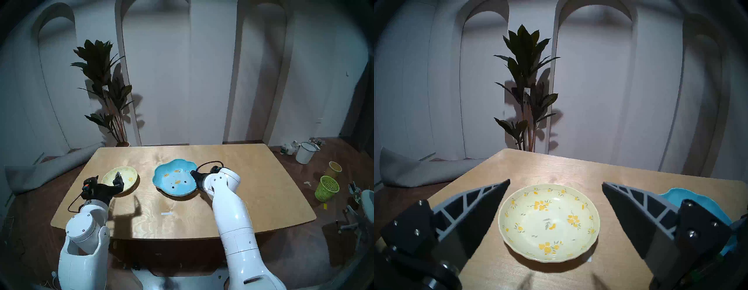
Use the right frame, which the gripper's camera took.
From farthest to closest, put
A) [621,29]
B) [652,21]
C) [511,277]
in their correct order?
[621,29] > [652,21] > [511,277]

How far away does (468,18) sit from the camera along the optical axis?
57.24 inches

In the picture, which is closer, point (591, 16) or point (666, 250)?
point (666, 250)

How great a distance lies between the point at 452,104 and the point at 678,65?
103.58 inches

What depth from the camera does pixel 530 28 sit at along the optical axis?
1.255 m

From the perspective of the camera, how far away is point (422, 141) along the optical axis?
1.732 meters

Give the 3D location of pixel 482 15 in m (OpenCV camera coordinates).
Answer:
(-0.964, -1.623, 1.424)

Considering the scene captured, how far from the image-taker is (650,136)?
4.562 feet

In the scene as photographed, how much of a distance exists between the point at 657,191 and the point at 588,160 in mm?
1397

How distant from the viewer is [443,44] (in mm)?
1402

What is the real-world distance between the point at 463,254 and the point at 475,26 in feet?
7.646

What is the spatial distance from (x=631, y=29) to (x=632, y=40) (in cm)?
13.3

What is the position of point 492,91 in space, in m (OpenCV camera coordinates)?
(-0.827, -0.661, 1.702)

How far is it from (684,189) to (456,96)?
233.3cm

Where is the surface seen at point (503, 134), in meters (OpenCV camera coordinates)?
(-0.728, -0.133, 1.856)

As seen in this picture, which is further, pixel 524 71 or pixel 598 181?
pixel 524 71

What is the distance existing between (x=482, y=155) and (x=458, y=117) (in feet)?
2.078

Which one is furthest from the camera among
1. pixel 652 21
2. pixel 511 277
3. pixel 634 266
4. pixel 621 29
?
pixel 621 29

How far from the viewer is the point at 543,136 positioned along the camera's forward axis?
5.200 feet

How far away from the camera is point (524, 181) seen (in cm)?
39.0

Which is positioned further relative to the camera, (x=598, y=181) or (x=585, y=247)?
(x=598, y=181)

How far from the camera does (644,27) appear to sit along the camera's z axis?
110.1 centimetres

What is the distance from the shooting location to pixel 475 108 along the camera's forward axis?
1.816 metres
